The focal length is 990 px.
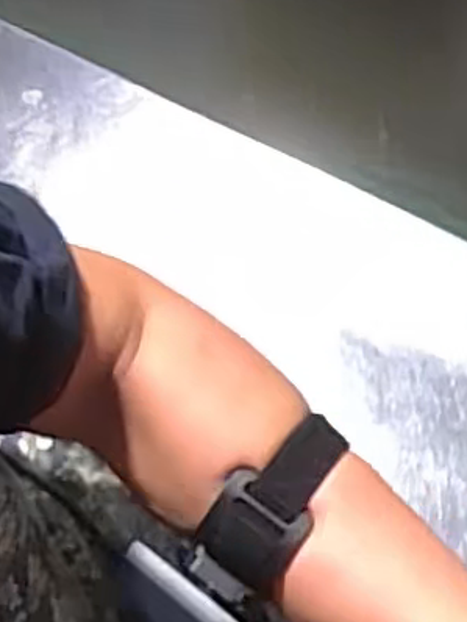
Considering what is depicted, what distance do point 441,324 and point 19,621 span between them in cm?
33.9

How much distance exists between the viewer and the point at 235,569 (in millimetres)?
382

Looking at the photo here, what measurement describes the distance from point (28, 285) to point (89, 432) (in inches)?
3.97

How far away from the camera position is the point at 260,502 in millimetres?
370

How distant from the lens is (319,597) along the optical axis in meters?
0.36

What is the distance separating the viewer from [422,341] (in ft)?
2.00

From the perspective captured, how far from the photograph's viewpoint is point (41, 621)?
0.38 metres

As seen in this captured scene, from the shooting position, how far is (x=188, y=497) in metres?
0.38

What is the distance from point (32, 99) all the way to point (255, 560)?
437 mm

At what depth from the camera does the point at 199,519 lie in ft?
1.26

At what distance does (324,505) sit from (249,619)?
55mm

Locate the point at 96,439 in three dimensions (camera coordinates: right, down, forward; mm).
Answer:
(-58, 54, 418)

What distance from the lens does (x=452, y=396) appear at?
598 millimetres

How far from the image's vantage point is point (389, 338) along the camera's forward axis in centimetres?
61.2

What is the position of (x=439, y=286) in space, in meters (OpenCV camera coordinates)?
(0.131, -0.015, 0.620)

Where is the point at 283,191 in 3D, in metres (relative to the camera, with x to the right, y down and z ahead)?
(0.034, -0.080, 0.660)
